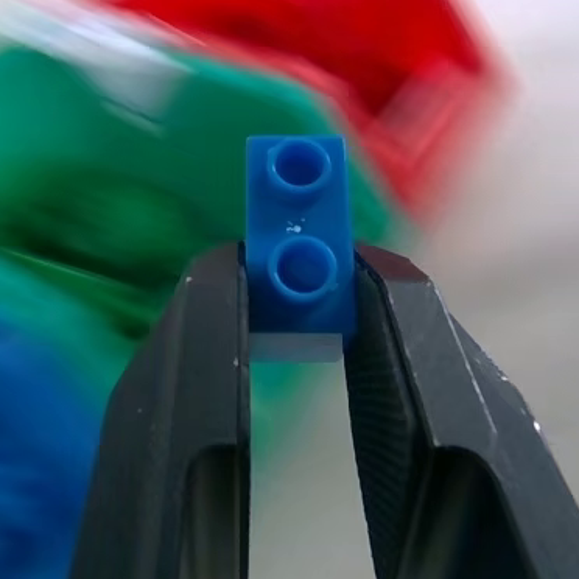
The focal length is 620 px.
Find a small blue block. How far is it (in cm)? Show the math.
Location: (296, 235)
Endpoints: (246, 236), (352, 236)
Apparent span = 352 - 246 = 106 px
Physical span ~ 1.5 cm
Distance from the camera = focal length * physical span / apparent span = 620 * 1.5 / 106 = 8.8 cm
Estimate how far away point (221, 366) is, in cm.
6.4
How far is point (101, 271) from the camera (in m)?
0.229
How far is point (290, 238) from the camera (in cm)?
8.6
